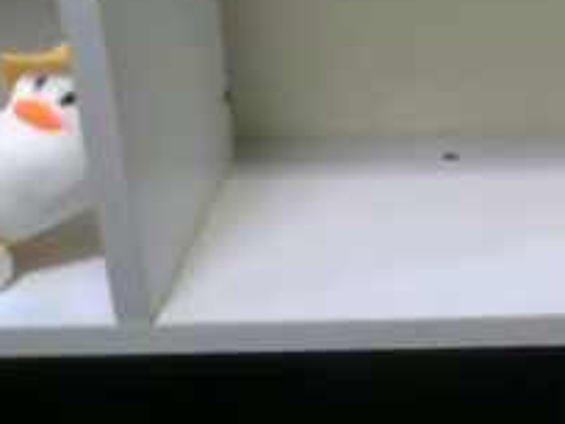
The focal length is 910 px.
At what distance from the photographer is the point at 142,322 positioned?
12.77 inches

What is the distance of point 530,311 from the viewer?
30.9cm

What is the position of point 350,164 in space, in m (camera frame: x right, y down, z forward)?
(0.035, -0.023, 0.452)

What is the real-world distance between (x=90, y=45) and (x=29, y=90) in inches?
2.66

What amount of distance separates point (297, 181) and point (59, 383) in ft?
0.492

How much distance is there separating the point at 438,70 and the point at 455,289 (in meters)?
0.171

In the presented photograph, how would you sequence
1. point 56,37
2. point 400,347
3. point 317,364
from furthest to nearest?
point 56,37 → point 317,364 → point 400,347

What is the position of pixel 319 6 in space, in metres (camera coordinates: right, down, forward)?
(0.020, -0.100, 0.459)

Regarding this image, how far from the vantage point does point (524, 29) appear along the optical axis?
0.453 meters

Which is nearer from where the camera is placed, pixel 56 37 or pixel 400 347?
pixel 400 347

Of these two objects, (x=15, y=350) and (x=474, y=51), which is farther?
(x=474, y=51)

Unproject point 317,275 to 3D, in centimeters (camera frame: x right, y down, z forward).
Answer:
(1.4, 2.5, 34.7)

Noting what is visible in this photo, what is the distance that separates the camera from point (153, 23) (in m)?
0.344

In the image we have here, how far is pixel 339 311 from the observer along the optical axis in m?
0.320

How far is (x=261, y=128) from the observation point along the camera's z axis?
1.608ft

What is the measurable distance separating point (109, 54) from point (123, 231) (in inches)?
2.29

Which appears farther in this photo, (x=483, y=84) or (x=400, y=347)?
(x=483, y=84)

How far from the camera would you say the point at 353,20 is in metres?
0.461

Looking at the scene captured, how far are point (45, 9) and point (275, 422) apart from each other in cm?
22.5

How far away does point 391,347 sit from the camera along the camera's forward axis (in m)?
0.317

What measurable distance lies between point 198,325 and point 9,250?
10.5 centimetres

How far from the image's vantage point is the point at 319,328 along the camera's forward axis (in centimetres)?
31.7

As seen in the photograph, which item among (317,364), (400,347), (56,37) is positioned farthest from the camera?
(56,37)
